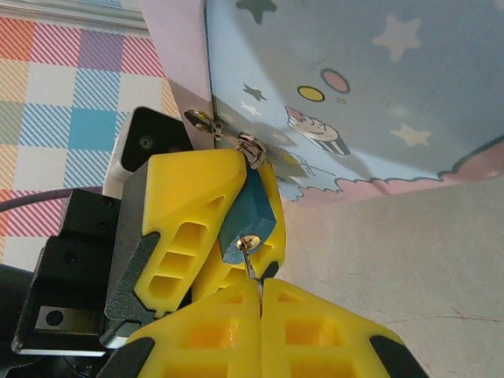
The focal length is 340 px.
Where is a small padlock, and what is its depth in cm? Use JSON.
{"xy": [248, 213], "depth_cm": 10.6}
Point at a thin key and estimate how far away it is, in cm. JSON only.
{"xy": [248, 262], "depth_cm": 11.2}
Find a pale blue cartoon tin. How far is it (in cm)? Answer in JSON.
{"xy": [390, 63], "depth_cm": 5.1}
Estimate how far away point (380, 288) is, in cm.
22.3
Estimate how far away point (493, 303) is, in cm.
14.7
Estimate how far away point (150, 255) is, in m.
0.109
